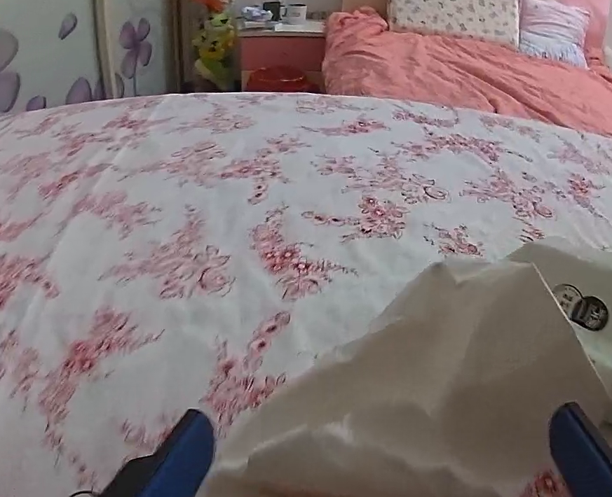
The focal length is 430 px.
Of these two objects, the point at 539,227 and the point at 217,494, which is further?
the point at 539,227

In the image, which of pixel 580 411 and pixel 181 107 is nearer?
pixel 580 411

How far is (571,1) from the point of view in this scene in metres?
1.77

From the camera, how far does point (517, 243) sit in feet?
0.77

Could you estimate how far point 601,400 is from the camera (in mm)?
105

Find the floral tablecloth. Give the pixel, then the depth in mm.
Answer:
(104, 256), 218 mm

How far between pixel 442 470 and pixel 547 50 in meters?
2.29

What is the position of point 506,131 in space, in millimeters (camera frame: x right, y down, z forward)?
(184, -115, 367)

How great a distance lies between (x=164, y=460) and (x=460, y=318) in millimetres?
84

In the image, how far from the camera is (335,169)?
11.40 inches

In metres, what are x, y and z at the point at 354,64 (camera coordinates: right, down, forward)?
(0.144, -0.635, 1.391)

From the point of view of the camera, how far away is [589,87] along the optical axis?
1.51m

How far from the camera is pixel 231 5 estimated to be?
1953mm

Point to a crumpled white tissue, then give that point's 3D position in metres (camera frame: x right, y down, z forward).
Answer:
(419, 395), at (0.031, 0.041, 0.113)

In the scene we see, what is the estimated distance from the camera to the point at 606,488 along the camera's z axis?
6.1cm

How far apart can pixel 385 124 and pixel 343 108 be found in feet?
0.15

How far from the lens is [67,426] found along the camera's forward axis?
14.3 cm

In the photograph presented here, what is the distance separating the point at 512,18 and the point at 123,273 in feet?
7.30

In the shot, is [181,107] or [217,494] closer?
[217,494]
